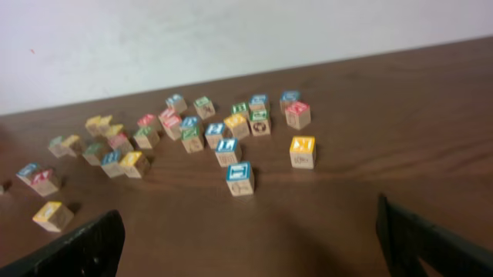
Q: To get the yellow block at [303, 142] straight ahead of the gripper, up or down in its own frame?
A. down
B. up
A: A
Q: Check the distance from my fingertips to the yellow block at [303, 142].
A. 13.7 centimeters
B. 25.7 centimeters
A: B
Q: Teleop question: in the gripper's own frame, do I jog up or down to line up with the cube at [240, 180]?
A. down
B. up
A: A
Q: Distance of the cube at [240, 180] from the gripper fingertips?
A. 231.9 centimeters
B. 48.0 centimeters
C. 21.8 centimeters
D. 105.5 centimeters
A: C
